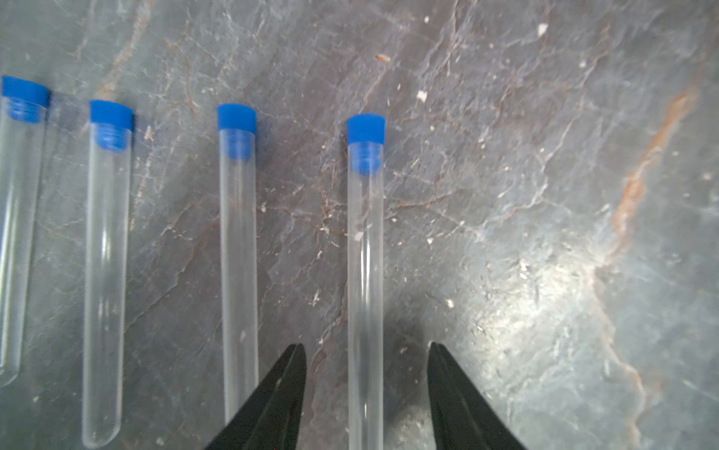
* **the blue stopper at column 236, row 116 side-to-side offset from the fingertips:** 5.7cm left
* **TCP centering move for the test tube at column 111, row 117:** 12.5cm left; 7.3cm up
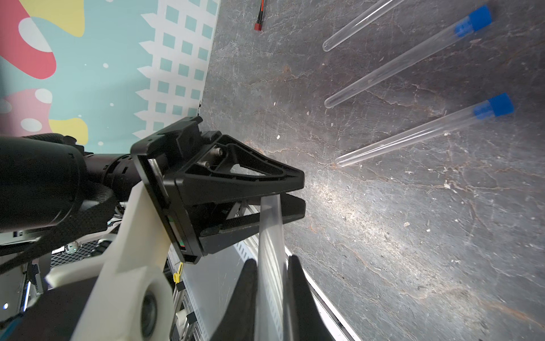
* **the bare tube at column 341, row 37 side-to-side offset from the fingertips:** 10.0cm right
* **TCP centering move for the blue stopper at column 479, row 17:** 18.4cm right; 12.1cm up
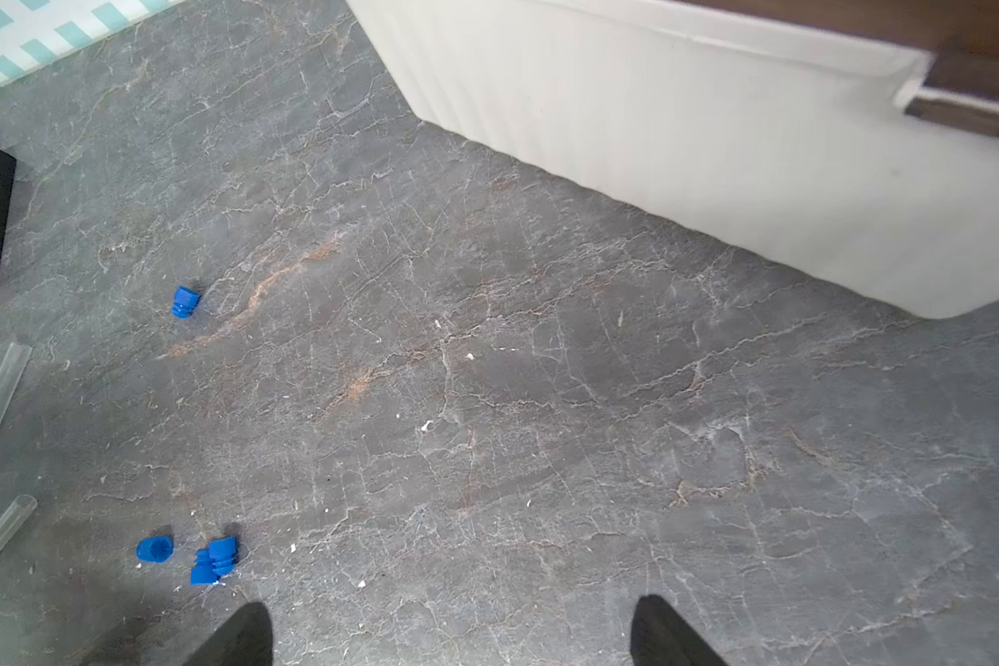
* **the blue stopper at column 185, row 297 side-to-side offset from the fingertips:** 20.5cm left
